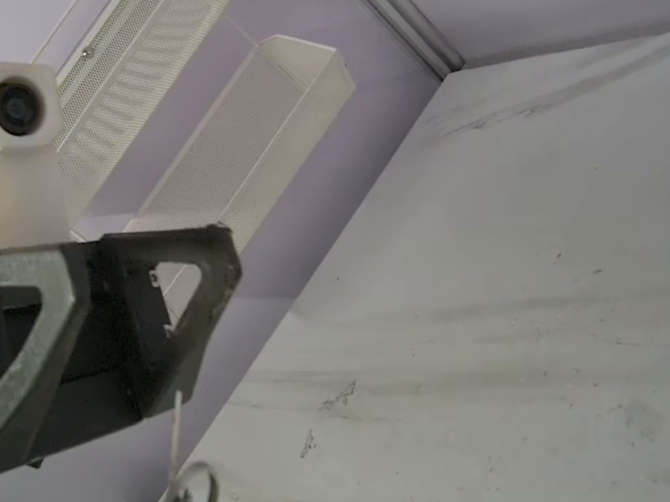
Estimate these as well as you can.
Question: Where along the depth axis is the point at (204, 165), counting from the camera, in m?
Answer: approx. 0.671 metres

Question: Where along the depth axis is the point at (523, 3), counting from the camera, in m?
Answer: approx. 0.691 metres

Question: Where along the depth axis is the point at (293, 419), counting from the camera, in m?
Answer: approx. 0.612 metres

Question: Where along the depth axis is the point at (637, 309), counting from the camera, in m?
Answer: approx. 0.452 metres

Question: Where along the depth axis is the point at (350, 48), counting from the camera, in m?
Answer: approx. 0.781 metres

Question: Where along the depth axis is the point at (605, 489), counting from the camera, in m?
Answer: approx. 0.398 metres

